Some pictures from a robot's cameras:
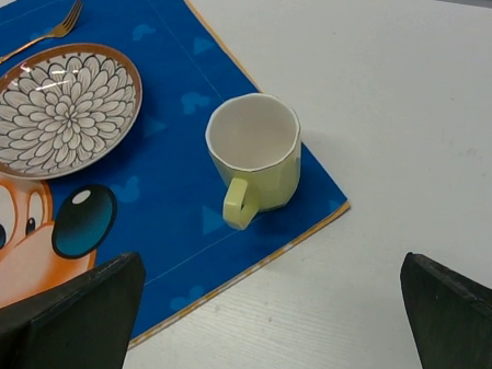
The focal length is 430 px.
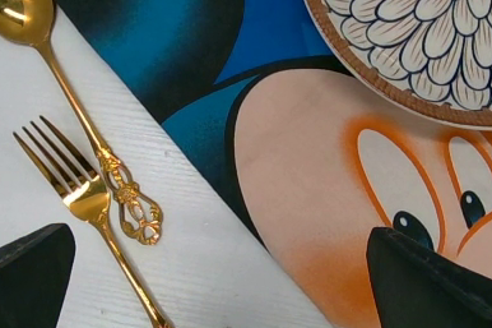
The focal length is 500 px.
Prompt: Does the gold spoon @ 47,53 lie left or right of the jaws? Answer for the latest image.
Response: Left.

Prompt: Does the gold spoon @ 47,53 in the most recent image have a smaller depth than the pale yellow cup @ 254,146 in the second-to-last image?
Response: Yes.

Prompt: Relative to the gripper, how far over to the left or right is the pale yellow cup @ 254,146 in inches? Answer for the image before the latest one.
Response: 0.6 inches left.

